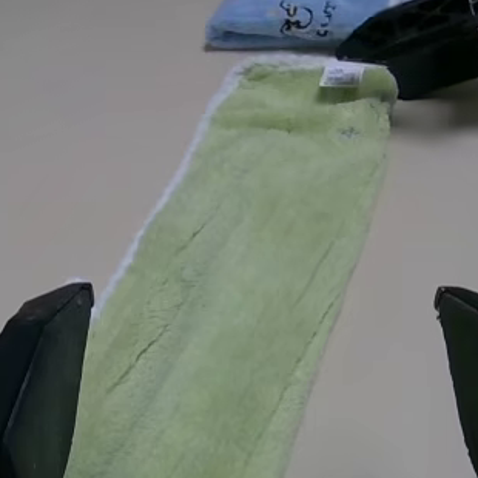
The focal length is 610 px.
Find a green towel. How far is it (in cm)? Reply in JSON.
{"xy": [216, 316], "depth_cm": 26.4}
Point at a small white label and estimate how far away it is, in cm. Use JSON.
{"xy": [339, 73], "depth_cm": 40.3}
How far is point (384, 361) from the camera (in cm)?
25.4
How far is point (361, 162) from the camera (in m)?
0.35
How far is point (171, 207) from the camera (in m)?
0.34
